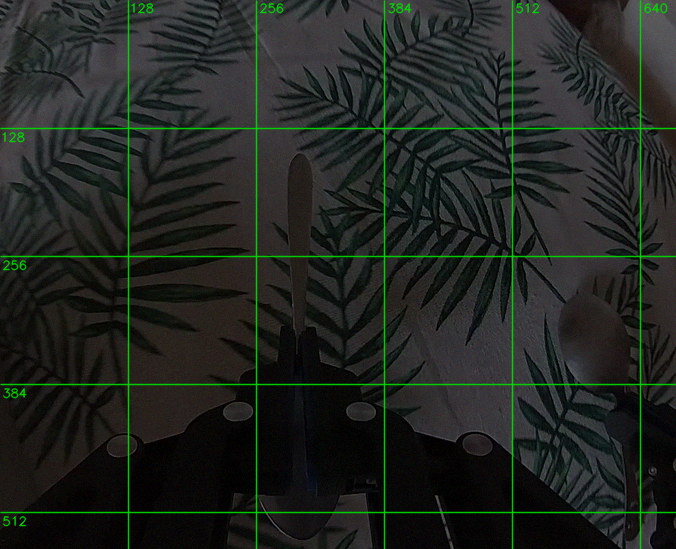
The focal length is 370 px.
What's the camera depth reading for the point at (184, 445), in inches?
Depth: 2.6 in.
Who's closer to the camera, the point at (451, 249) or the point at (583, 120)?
The point at (451, 249), by the look of it.
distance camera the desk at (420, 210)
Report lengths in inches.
Estimated at 6.6 in.
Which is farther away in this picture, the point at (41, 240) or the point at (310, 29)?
That's the point at (310, 29).
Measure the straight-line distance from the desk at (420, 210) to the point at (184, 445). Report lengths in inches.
It comes to 5.4 in.
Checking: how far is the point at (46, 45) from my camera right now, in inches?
That's 7.1 in.
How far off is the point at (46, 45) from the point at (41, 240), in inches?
Around 7.3 in.
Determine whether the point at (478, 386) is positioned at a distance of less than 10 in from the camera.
Yes.
